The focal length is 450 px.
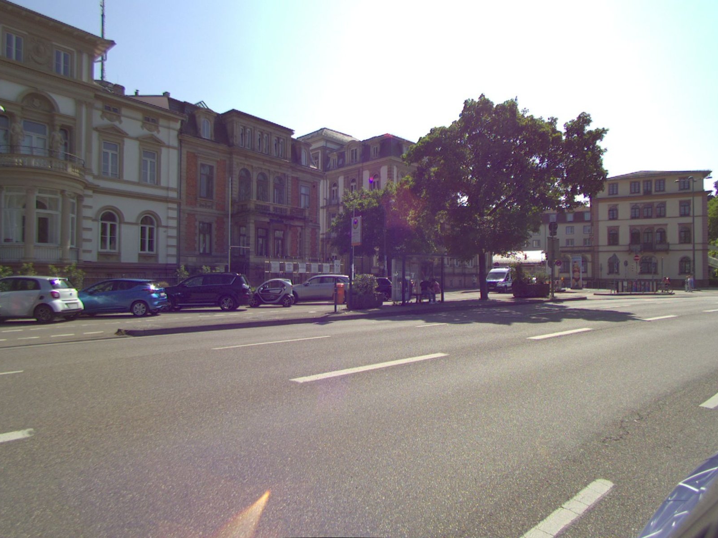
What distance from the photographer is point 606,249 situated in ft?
230

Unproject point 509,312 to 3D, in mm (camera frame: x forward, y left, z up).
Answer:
(17429, -5734, -1610)

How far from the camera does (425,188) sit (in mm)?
24755

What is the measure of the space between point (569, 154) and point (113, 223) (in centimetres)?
2590

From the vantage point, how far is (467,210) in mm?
24041

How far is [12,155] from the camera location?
68.2 ft

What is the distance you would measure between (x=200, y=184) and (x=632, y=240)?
63660mm

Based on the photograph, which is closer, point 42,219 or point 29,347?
point 29,347

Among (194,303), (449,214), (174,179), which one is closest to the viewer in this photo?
(194,303)

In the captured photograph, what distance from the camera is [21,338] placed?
33.5 feet

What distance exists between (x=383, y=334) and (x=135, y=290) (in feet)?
35.5

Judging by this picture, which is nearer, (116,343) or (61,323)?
(116,343)

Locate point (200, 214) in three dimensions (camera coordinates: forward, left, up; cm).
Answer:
(3171, 1150, 384)

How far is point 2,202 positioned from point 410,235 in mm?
32013

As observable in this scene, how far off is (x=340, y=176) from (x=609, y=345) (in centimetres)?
5372

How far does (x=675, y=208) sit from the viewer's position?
66223 mm

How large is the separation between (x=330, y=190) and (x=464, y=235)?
40.7 meters

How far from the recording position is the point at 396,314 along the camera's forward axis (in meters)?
17.2

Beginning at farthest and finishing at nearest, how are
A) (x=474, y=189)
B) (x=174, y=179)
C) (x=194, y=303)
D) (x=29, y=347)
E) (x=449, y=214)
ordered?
(x=174, y=179), (x=449, y=214), (x=474, y=189), (x=194, y=303), (x=29, y=347)

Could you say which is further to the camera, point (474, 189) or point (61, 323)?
point (474, 189)

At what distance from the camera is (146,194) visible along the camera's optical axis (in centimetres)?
2845

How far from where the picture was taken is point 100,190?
2606 centimetres

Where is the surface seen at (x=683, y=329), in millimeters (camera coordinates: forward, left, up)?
(11745, -8185, -1466)
